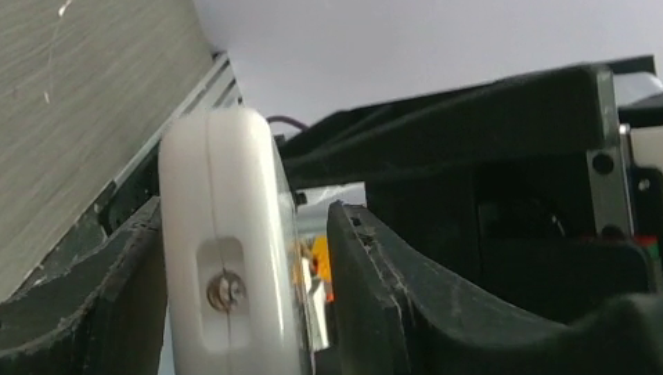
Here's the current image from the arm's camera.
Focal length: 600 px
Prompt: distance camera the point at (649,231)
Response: About 17.4 cm

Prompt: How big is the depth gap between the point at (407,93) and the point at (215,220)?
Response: About 73.9 cm

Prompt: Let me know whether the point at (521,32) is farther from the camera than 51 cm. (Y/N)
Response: Y

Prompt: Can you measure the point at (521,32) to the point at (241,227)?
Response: About 76.2 cm

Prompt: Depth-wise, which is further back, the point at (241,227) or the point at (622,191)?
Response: The point at (622,191)

